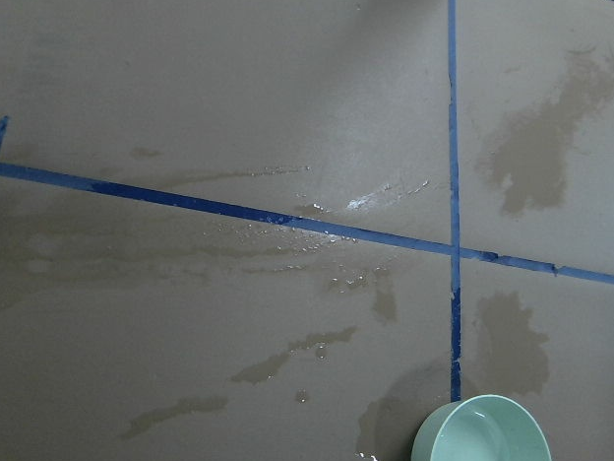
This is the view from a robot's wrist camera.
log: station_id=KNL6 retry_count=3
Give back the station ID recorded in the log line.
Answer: KNL6
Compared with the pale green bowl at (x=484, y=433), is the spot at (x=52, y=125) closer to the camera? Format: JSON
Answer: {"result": true}
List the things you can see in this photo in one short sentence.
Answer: A pale green bowl, strips of blue tape, and wet patches and droplets on a brownish-grey surface.
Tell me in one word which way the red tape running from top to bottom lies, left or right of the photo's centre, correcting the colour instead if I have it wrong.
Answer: Blue
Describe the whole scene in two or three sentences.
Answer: A dull brownish-grey surface is crossed by strips of blue tape that meet on the right side of the view. Clear droplets and darker damp patches are scattered over it. A pale green round container is partly cut off by the bottom edge of the photo.
